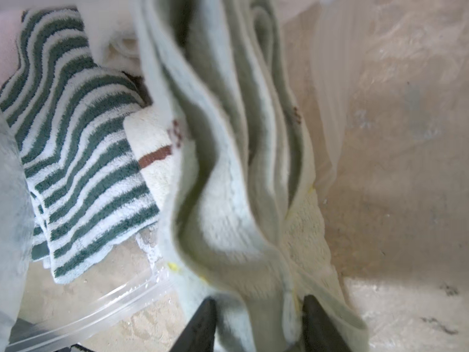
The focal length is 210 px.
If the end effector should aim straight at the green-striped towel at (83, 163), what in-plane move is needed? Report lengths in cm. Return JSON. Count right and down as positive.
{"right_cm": -12.7, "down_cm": -3.5}
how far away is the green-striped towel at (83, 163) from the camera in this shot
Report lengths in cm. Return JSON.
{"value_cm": 15.1}
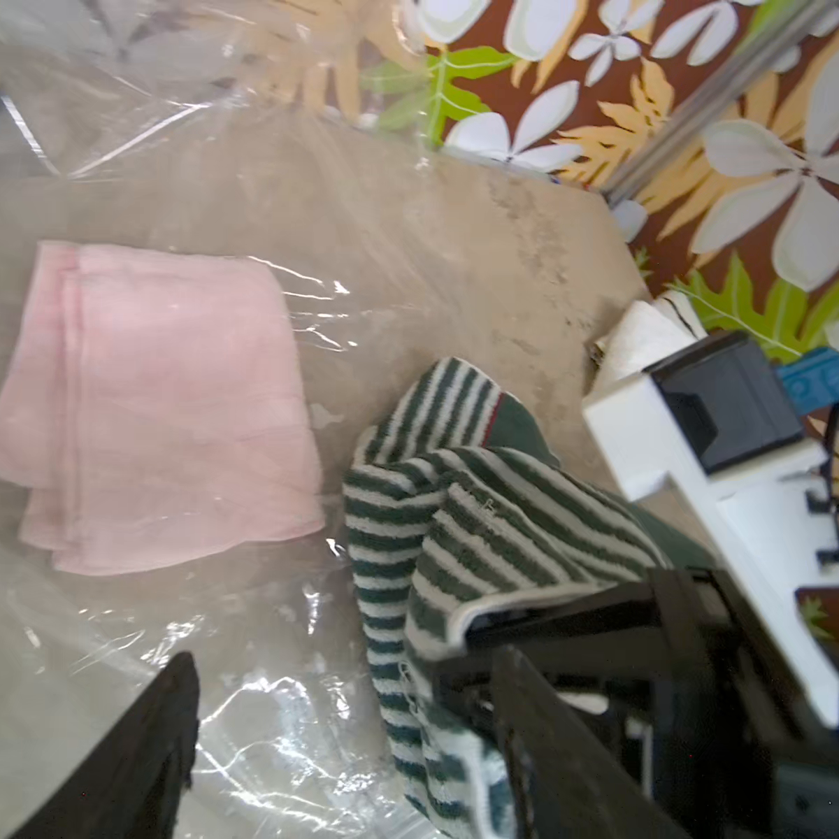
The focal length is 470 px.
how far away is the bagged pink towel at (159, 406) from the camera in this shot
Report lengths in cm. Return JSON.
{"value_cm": 30.0}
